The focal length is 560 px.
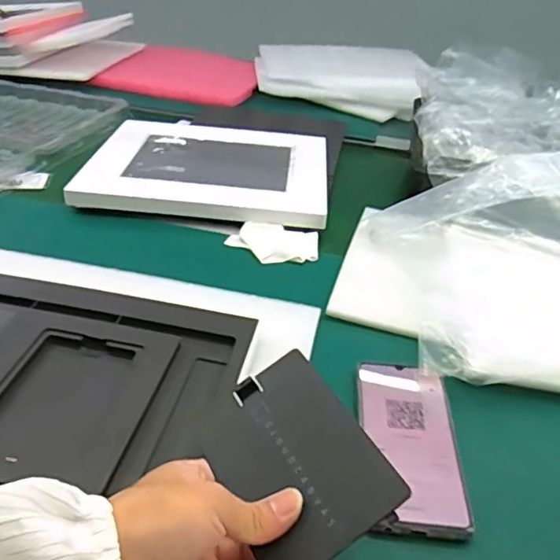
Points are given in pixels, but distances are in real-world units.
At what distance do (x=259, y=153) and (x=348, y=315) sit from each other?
13.56 inches

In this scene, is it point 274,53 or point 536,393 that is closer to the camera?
point 536,393

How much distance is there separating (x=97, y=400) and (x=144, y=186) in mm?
333

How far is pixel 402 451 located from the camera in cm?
40.8

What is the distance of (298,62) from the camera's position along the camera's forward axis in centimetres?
108.8

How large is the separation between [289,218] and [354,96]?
50.8cm

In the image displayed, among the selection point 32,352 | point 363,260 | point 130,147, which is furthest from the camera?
point 130,147

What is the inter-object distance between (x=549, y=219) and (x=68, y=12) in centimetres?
101.4

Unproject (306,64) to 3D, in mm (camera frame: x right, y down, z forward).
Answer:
(51, -417, 1084)

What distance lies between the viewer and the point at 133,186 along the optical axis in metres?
0.67

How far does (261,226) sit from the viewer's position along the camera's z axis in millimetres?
644

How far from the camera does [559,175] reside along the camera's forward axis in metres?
0.57

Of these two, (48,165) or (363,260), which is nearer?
(363,260)

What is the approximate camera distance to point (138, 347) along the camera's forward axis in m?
0.44

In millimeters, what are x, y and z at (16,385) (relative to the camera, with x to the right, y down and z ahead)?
(-193, 77, 409)

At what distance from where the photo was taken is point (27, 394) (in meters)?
0.40

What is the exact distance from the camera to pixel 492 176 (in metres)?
0.60

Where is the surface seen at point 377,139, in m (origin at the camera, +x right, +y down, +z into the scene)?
(0.167, -0.240, 0.956)

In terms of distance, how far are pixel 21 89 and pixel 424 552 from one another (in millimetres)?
981

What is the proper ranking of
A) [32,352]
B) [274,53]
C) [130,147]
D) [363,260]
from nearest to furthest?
[32,352] → [363,260] → [130,147] → [274,53]

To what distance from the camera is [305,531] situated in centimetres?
28.3

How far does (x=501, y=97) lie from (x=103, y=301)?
62.5 centimetres

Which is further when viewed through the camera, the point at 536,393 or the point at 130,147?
the point at 130,147
